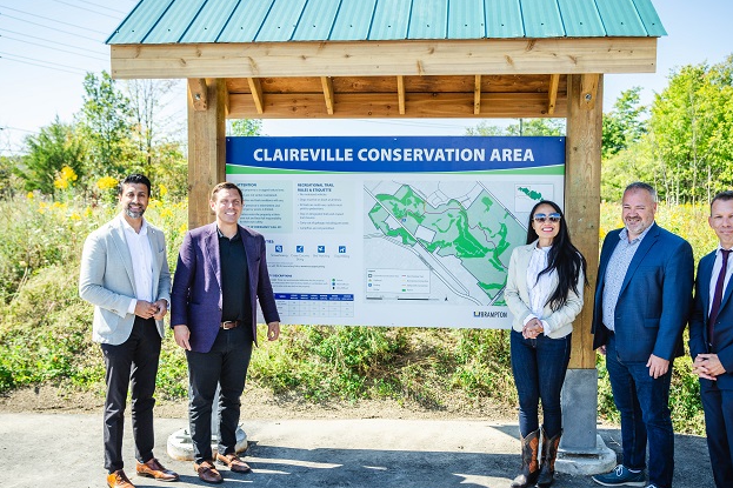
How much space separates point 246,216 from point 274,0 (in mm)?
1682

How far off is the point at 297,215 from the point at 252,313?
0.92m

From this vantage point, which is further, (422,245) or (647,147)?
(647,147)

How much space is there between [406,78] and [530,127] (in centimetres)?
3226

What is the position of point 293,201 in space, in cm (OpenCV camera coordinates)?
(-57, -33, 518)

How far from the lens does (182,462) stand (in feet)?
16.2

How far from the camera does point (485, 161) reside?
16.2 ft

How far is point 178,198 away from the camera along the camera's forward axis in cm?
1382

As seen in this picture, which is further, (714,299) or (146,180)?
(146,180)

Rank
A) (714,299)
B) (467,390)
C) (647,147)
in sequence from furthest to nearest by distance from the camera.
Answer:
(647,147)
(467,390)
(714,299)

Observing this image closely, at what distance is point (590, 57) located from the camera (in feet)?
13.9

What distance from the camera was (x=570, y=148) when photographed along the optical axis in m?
4.69

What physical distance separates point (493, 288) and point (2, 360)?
5.24 meters

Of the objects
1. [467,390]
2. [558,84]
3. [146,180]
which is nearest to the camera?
[146,180]

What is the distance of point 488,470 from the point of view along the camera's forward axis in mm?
4674

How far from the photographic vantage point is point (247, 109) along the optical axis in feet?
19.4

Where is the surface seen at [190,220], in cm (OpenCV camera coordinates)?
(-135, -18, 507)

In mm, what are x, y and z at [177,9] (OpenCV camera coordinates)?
(-1425, -1765, 4995)

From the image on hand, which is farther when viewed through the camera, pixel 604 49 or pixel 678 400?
pixel 678 400

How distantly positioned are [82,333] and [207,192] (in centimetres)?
360

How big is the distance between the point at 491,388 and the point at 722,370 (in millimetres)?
3064

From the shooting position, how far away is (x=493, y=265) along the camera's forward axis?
497 cm

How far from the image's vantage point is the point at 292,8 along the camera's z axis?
194 inches
